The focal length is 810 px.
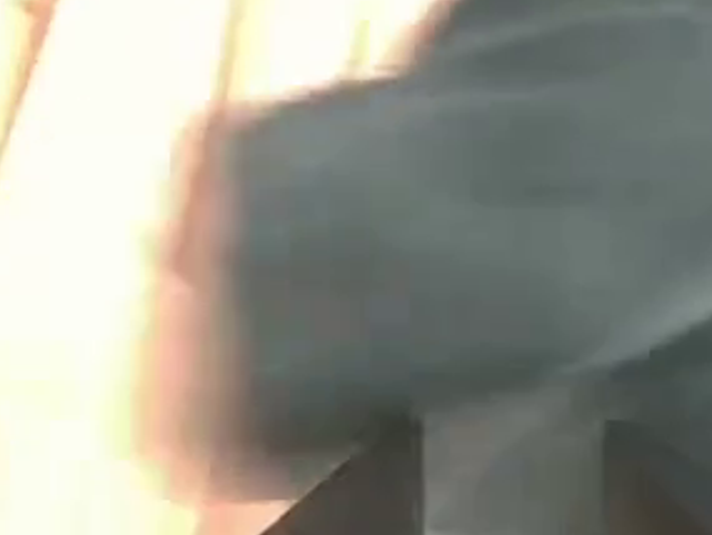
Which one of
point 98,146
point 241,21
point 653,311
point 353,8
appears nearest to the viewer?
point 653,311

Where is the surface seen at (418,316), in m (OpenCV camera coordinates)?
(0.009, 0.007, 0.107)

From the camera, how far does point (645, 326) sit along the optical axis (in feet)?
0.340

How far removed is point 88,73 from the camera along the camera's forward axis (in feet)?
1.091

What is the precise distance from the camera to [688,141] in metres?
0.107

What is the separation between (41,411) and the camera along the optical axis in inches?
11.52

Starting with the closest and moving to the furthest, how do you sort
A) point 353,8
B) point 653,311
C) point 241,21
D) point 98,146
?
1. point 653,311
2. point 98,146
3. point 241,21
4. point 353,8

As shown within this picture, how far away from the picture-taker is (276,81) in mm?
402

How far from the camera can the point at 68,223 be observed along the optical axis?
31.4cm

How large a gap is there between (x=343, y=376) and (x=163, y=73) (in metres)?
0.278

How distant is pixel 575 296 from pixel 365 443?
3.4cm

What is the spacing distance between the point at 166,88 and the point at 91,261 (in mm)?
85

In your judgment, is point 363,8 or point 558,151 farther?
point 363,8

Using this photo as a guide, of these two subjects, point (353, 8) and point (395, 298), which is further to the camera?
point (353, 8)

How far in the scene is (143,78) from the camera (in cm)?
35.0

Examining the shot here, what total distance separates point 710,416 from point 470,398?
1.42 inches

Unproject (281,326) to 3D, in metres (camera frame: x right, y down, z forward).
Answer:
(-0.010, 0.008, 0.110)

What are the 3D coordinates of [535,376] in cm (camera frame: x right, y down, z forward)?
(2.4, 1.4, 10.5)

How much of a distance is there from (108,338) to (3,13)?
0.124 metres

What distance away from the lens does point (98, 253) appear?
32.0 cm

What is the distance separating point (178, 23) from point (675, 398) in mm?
310

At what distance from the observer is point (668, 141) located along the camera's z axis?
0.352 feet
